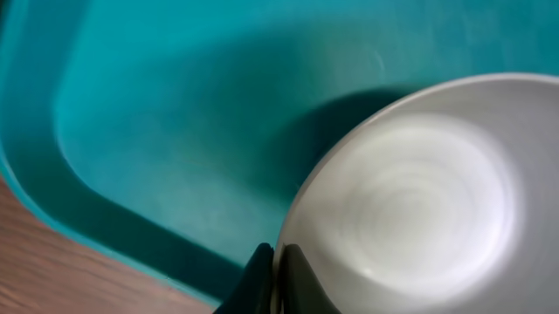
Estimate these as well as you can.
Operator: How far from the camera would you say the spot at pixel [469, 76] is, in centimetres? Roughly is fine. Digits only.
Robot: 11
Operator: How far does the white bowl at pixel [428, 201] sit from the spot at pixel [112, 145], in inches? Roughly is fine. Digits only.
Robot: 5
